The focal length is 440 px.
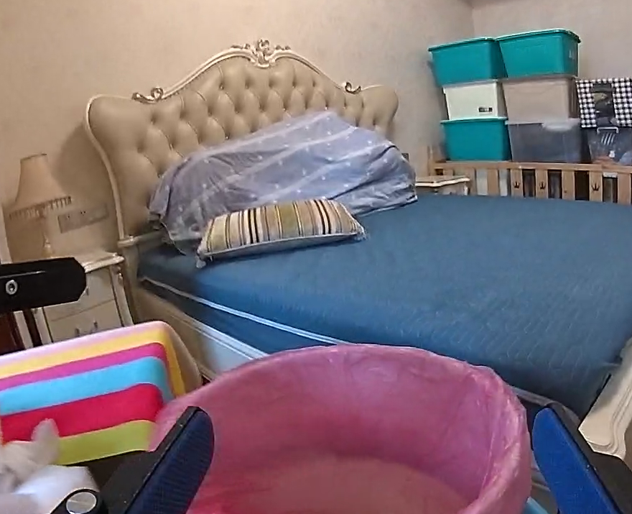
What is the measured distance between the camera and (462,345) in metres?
0.678

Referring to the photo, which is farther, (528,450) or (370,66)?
(370,66)

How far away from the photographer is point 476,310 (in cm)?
77.3

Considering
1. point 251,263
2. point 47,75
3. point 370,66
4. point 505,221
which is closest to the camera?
point 251,263

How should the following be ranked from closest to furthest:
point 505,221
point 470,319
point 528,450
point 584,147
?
point 528,450 → point 470,319 → point 505,221 → point 584,147

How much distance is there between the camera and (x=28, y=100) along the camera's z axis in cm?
168.8

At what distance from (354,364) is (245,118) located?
217.2cm

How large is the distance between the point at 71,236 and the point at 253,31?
60.36 inches

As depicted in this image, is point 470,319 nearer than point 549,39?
Yes

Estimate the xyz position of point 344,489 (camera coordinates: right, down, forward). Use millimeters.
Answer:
(21, 206, 358)

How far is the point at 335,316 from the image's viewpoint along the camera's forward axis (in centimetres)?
90.9

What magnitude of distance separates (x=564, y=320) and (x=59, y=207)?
2063mm

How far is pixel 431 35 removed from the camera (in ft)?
11.137

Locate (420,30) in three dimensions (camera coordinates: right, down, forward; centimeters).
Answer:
(80.8, -191.2, 330.0)

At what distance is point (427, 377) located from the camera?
32.9 centimetres

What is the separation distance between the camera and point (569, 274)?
35.01 inches

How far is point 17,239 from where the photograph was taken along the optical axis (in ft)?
5.503

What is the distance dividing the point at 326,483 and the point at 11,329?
0.821m

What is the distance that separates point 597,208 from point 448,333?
1.359 m

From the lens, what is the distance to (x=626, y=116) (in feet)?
7.308

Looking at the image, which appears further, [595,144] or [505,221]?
[595,144]

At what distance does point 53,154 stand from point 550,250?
2074 millimetres

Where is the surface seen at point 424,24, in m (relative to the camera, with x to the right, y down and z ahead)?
(0.855, -1.996, 3.333)
